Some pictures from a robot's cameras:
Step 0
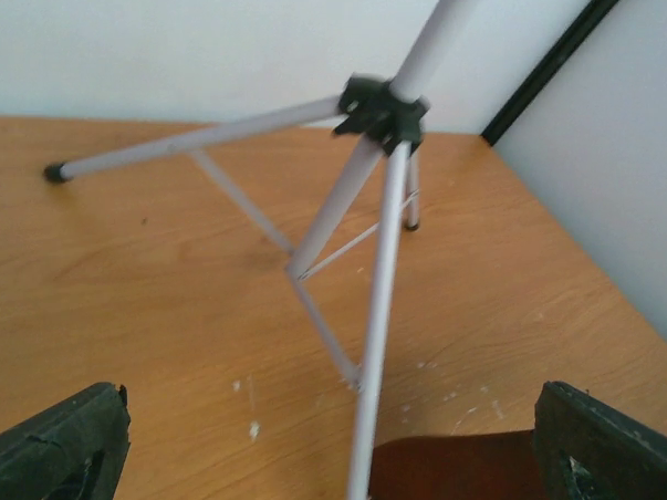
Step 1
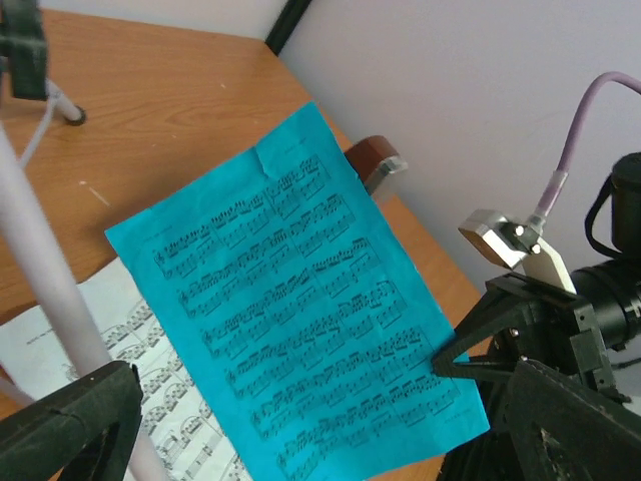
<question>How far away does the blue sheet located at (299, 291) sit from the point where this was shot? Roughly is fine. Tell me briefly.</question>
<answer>I'd estimate 29 centimetres.</answer>
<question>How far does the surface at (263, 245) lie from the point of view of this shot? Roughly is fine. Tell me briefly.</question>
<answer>Somewhere near 30 centimetres.</answer>
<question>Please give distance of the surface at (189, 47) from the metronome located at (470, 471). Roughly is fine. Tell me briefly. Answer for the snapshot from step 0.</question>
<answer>Best guess: 48 centimetres.</answer>
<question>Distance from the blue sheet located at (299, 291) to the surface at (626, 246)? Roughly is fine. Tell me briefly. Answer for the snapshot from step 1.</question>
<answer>About 23 centimetres apart.</answer>
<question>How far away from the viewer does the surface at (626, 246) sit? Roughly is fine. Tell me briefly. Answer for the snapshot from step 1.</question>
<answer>Looks like 27 centimetres.</answer>
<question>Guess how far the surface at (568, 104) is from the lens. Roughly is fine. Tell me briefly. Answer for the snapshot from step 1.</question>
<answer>It's 59 centimetres away.</answer>
